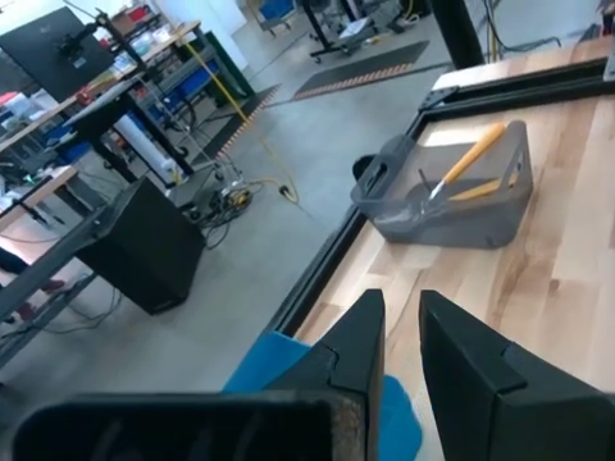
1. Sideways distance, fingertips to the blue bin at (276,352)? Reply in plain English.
For the fingers to line up with the blue bin at (276,352), the hand should shift 101 mm to the left.
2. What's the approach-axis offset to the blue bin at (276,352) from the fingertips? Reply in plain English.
The forward distance from the fingertips along the tool axis to the blue bin at (276,352) is 262 mm.
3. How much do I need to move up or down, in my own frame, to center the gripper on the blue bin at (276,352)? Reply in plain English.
The end-effector-frame vertical offset from the gripper line to the blue bin at (276,352) comes out to 205 mm down.
